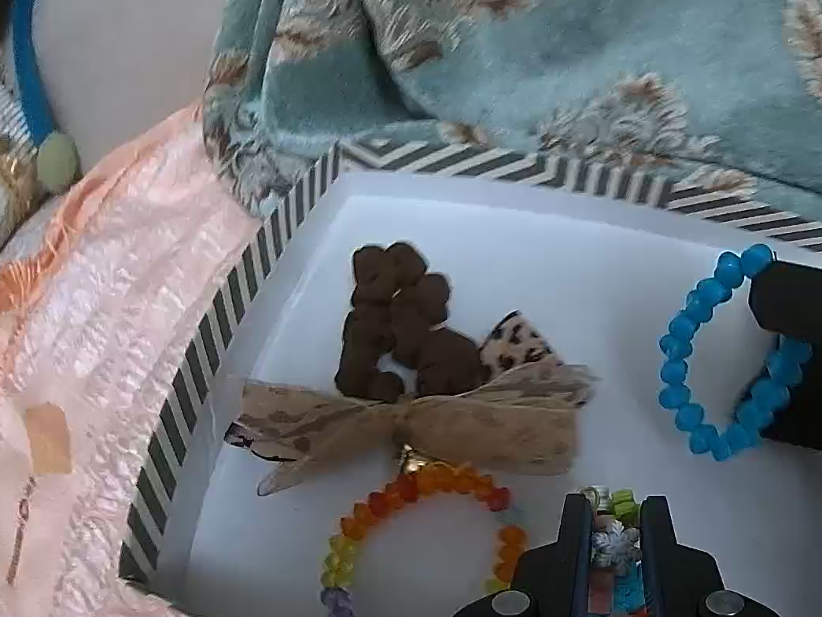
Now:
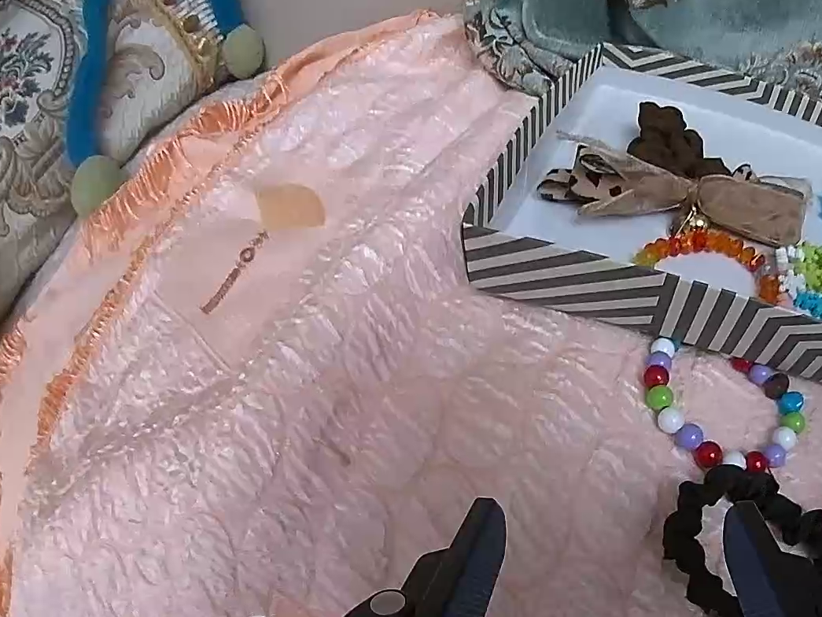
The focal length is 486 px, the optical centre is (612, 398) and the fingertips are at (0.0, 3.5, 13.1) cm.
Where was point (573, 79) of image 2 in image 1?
[293, 212]
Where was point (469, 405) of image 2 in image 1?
out of view
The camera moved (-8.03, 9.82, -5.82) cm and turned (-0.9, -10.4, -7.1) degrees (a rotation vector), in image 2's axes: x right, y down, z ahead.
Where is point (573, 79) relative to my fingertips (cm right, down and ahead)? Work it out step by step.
In image 1: (293, 212)
Lens distortion: too large to triangulate
Depth ≈ 25.5 cm
Right of the camera ≈ -2.4 cm
Down from the camera ≈ -19.8 cm
Offset = (right, down, depth) - fingertips = (-2.4, -19.8, 25.5) - (0.0, 3.5, 13.1) = (-2.4, -23.3, 12.4) cm
Between the fingers? no
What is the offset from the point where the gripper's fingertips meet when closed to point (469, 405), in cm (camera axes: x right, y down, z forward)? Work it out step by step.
In image 1: out of view, so can't triangulate
Depth ≈ 17.1 cm
Right of the camera ≈ -5.2 cm
Down from the camera ≈ 0.3 cm
Offset = (right, down, depth) - fingertips = (-5.2, 0.3, 17.1) - (0.0, 3.5, 13.1) = (-5.2, -3.2, 4.0) cm
Between the fingers? no
